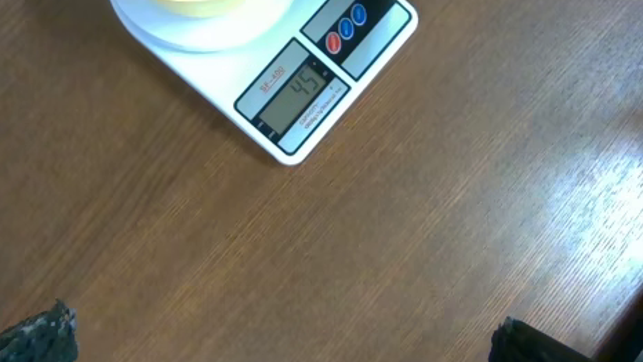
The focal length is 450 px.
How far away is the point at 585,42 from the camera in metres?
0.363

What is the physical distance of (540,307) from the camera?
13.06 inches

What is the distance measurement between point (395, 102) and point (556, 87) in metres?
0.126

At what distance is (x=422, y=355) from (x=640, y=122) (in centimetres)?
24.3

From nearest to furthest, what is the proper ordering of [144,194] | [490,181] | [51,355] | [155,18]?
[51,355] < [155,18] < [144,194] < [490,181]

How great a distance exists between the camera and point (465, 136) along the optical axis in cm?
34.5

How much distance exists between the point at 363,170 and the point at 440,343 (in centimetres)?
13.4

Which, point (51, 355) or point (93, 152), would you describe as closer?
point (51, 355)

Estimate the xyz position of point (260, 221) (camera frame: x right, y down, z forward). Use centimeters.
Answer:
(-4.5, 2.9, 32.3)

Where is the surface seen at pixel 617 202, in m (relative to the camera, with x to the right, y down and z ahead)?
(0.219, 0.016, 0.347)

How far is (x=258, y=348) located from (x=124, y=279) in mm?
107

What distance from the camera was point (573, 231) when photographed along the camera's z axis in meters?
0.341

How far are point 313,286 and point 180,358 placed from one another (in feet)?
0.348

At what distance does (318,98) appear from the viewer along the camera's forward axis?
1.055 feet

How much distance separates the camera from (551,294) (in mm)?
333

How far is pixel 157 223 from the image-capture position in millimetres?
317

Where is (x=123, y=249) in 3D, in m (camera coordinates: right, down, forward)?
(-0.143, 0.049, 0.312)

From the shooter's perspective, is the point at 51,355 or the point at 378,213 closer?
the point at 51,355

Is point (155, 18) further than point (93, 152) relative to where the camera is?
No

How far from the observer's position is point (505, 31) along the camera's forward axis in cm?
35.9

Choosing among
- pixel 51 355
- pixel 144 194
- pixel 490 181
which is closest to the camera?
pixel 51 355

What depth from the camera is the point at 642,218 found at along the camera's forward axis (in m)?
0.347

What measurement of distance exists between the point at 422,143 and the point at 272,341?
0.181 meters
